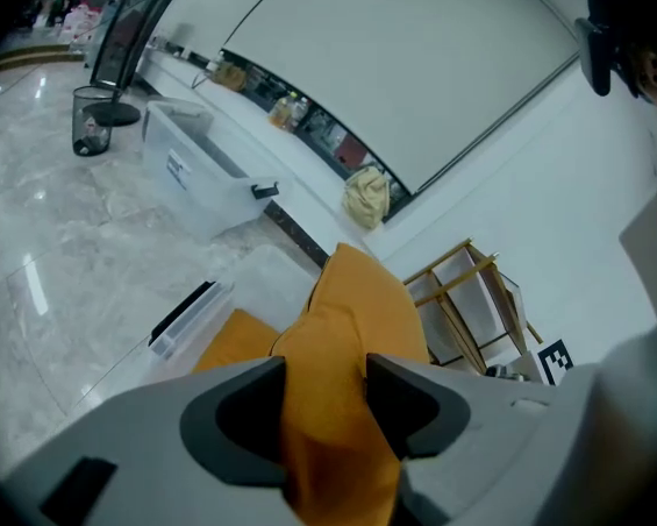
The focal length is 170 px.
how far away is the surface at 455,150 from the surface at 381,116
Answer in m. approximately 0.420 metres
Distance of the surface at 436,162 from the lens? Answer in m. approximately 0.762 metres
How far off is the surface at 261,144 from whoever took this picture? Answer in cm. approximately 78.3 centimetres
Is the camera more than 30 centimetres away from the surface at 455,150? yep
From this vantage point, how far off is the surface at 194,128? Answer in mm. approximately 682 millimetres
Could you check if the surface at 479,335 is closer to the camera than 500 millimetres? nope
